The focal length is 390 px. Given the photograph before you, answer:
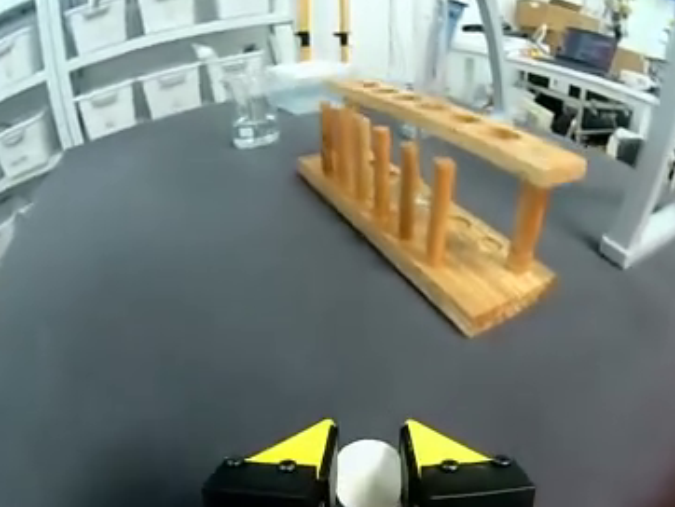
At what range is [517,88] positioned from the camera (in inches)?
114.26

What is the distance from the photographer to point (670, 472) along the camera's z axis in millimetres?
103

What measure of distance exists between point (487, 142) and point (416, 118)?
2.46 inches

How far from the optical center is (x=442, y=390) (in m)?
0.161

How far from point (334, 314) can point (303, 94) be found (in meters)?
0.437

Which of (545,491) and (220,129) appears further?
(220,129)

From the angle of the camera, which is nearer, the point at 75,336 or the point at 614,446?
the point at 614,446

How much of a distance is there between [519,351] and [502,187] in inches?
7.62

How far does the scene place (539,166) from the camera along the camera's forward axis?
152mm

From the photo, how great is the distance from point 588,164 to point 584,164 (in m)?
0.285

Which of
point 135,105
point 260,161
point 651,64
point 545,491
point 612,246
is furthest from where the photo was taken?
point 651,64

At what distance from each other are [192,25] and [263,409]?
1884 millimetres

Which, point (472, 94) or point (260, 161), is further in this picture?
point (472, 94)

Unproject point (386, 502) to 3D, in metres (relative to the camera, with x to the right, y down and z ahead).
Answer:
(0.011, 0.061, 0.083)

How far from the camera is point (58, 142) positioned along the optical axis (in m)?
1.531

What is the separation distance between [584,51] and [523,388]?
2.260 m

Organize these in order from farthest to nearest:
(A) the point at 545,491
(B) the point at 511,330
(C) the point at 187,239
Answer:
(C) the point at 187,239, (B) the point at 511,330, (A) the point at 545,491

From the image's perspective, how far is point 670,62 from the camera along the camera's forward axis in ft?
0.531

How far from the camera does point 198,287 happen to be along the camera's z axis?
0.235 meters

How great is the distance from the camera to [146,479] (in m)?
0.130

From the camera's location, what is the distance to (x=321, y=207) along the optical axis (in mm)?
310

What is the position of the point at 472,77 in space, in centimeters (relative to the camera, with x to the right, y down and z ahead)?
(100.1, -136.9, 267.8)

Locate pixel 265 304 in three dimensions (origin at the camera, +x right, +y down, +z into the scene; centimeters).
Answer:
(-4.1, 2.8, 21.8)
